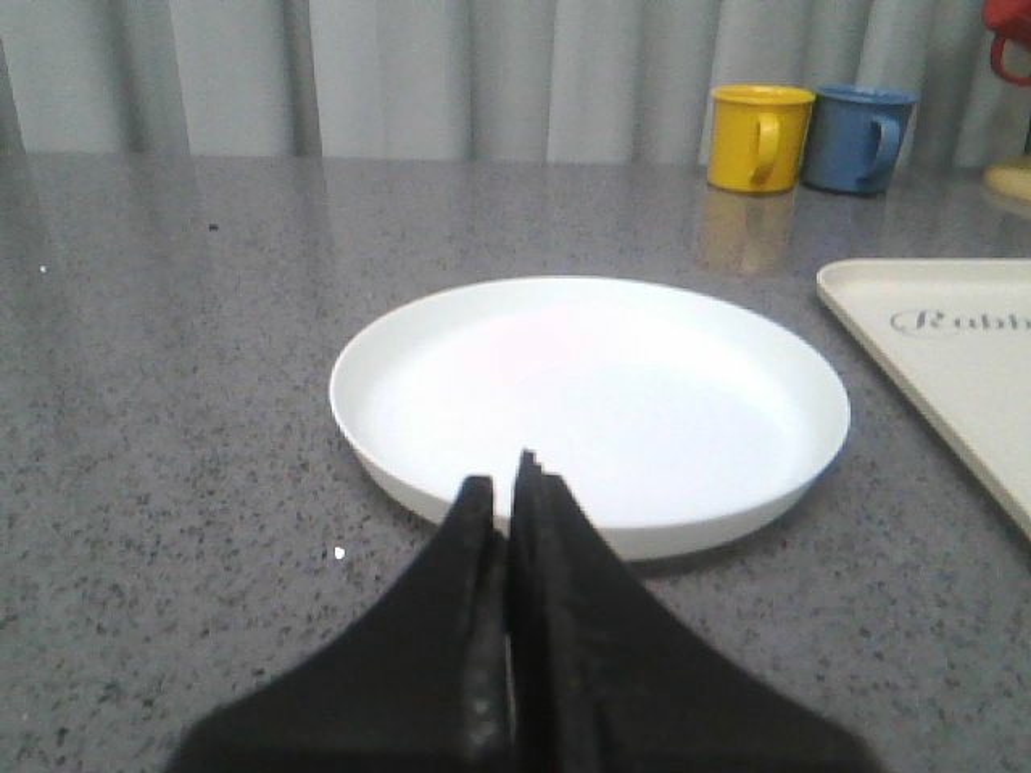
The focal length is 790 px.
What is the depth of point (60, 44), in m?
0.656
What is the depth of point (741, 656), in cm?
19.7
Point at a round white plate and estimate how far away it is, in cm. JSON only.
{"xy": [588, 403], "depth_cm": 31.1}
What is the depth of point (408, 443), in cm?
28.0
